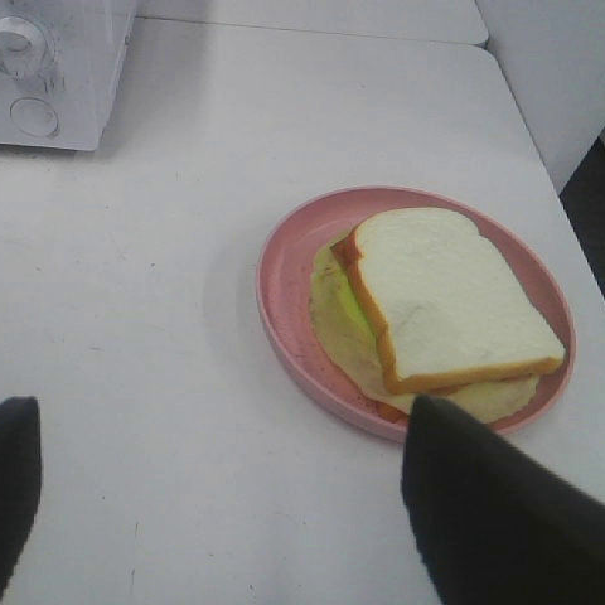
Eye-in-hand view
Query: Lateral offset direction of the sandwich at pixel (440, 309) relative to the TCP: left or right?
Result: right
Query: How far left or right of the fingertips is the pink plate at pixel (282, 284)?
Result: 4.7 centimeters right
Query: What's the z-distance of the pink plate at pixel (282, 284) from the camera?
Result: 44.2 centimeters
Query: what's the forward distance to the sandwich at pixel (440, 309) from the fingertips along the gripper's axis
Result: 25.1 centimeters
